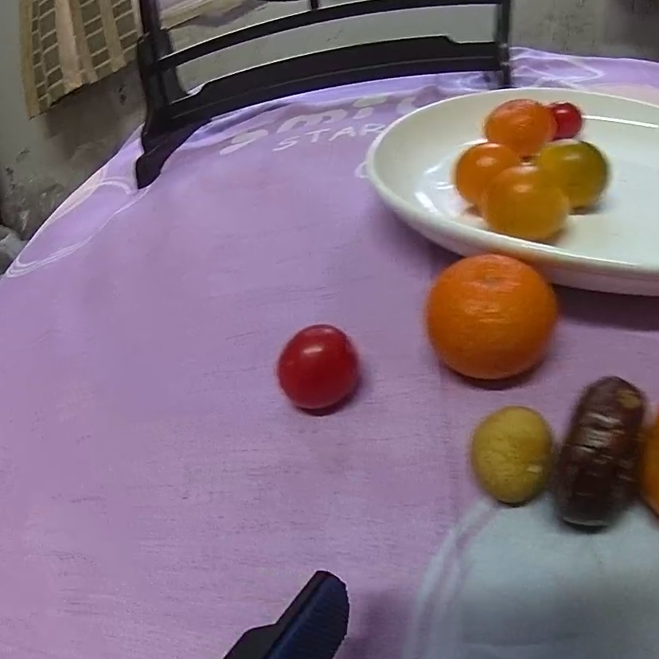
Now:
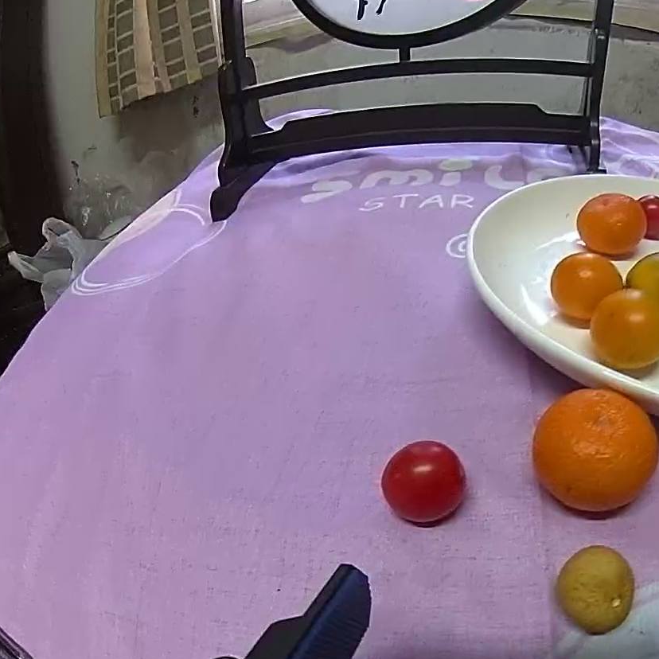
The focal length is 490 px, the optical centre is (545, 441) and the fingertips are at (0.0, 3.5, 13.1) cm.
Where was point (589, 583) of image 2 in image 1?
[503, 448]
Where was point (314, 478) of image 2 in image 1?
[226, 386]
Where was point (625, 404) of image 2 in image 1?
[517, 265]
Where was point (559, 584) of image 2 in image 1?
[468, 453]
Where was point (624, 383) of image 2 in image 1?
[514, 246]
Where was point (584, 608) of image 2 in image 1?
[497, 476]
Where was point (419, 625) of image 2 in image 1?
[318, 513]
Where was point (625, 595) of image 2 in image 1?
[543, 459]
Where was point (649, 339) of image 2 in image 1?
[545, 211]
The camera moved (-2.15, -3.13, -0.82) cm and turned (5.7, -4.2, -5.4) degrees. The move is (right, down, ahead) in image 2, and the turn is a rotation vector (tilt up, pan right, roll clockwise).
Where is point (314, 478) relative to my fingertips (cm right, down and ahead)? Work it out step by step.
Same point in image 1: (226, 386)
Lens distortion: too large to triangulate
Estimated depth ≈ 18.3 cm
Right of the camera ≈ -9.4 cm
Down from the camera ≈ 1.5 cm
Offset = (right, down, depth) - fingertips = (-9.4, 1.5, 18.3) - (0.0, 3.5, 13.1) = (-9.4, -2.0, 5.2) cm
Between the fingers? no
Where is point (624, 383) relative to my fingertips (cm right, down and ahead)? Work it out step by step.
Same point in image 1: (514, 246)
Lens distortion: too large to triangulate
Estimated depth ≈ 17.9 cm
Right of the camera = (x - centre x) * depth / focal length = (624 - 545) * 17.9 / 490 = 2.9 cm
Down from the camera = (y - centre y) * depth / focal length = (383 - 441) * 17.9 / 490 = -2.1 cm
Offset = (right, down, depth) - fingertips = (2.9, -2.1, 17.9) - (0.0, 3.5, 13.1) = (2.9, -5.6, 4.8) cm
Between the fingers? no
